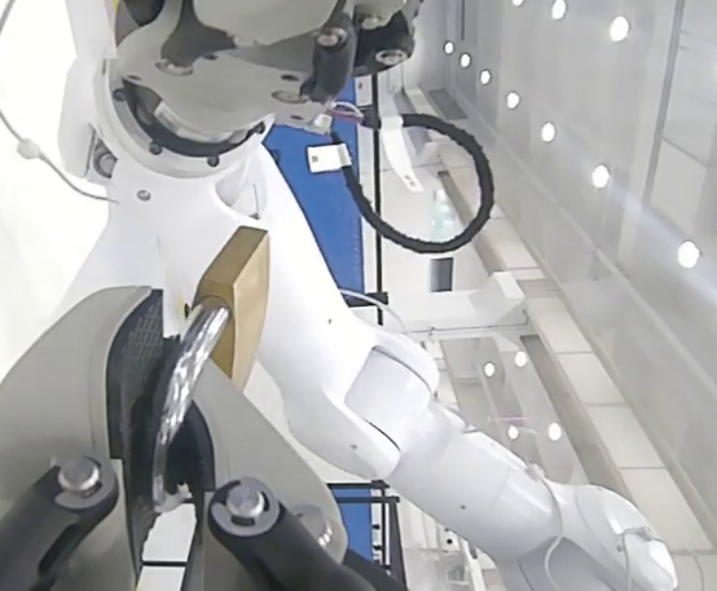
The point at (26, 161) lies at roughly 0.502 meters from the camera.
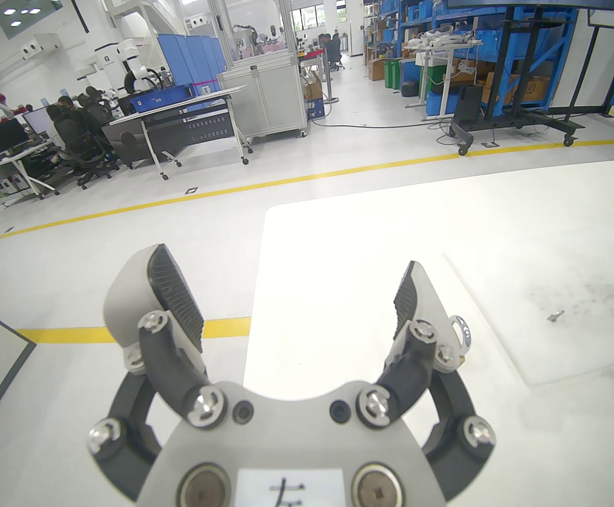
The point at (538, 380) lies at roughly 0.219 meters from the camera.
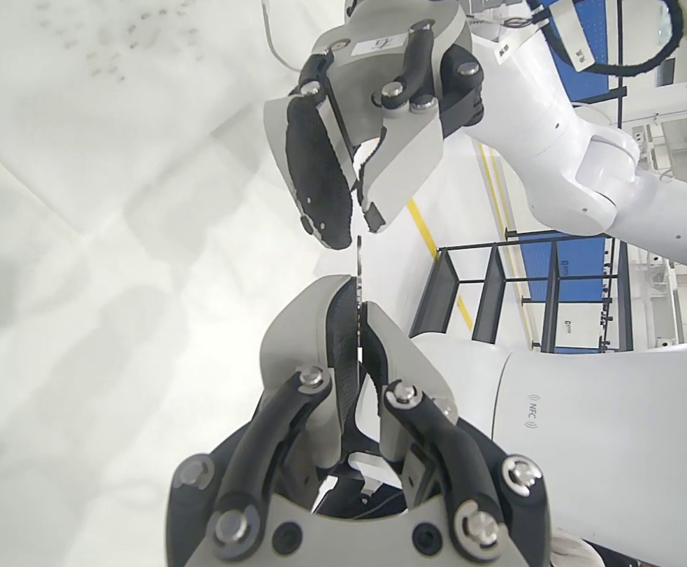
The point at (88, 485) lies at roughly 0.193 meters from the camera.
